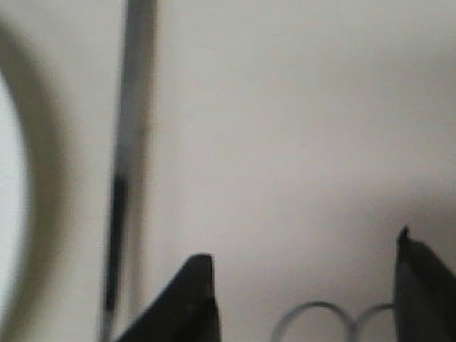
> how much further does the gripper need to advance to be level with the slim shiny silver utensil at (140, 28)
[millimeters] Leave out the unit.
127
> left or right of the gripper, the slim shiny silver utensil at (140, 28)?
left
